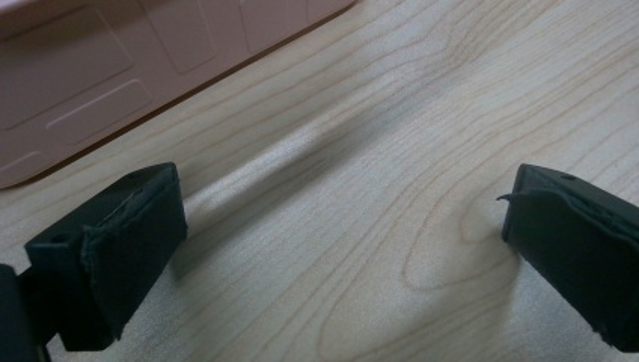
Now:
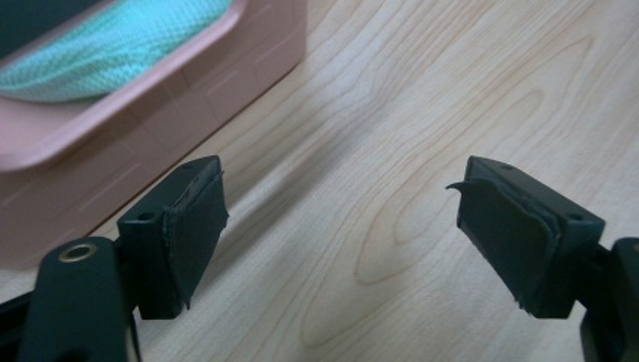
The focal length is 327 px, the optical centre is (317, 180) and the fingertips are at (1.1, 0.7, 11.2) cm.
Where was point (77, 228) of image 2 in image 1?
[44, 152]
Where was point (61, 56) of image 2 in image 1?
out of view
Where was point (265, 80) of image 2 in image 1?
[316, 12]
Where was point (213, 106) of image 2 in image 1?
[246, 26]
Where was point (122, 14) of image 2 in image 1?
out of view
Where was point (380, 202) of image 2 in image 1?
[446, 184]
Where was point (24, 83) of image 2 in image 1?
out of view
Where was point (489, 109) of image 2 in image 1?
[599, 89]
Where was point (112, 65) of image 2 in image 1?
out of view
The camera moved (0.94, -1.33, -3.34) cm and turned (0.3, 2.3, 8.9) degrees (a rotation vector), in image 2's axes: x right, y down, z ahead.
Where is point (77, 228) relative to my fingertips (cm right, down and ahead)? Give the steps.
Same point in image 1: (44, 152)
Lens distortion: small
With the camera's turn undone = (44, 152) rotated by (-0.3, -2.3, -8.9) degrees = (20, 198)
Parallax in x = 20 - 77 = -57 px
Pixels from centre = 20 - 317 = -297 px
Depth = (focal length * move right - pixels from centre * move ahead) / parallax = (327 * 0.94 - (-297) * (-3.34)) / (-57) = (307.38 - 991.98) / (-57) = -684.6 / (-57) = 12.0 cm
Right of the camera = (x - centre x) * depth / focal length = (77 - 317) * 12.0 / 327 = -8.8 cm
Down from the camera = (y - centre y) * depth / focal length = (228 - 180) * 12.0 / 327 = 1.8 cm
From the fingertips = (right, down, depth) - fingertips = (-8.8, 1.8, 12.0) - (1.1, 0.7, 11.2) = (-9.9, 1.1, 0.8) cm
Would the fingertips close on that exact spot? no
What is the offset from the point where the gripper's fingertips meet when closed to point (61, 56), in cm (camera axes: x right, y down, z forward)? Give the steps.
Same point in image 1: out of view, so can't triangulate
Estimated depth ~ 12.6 cm
Right of the camera = (x - centre x) * depth / focal length = (61 - 317) * 12.6 / 327 = -9.9 cm
Down from the camera = (y - centre y) * depth / focal length = (56 - 180) * 12.6 / 327 = -4.8 cm
From the fingertips = (right, down, depth) - fingertips = (-9.9, -4.8, 12.6) - (1.1, 0.7, 11.2) = (-11.0, -5.5, 1.4) cm
Would the fingertips close on that exact spot? no
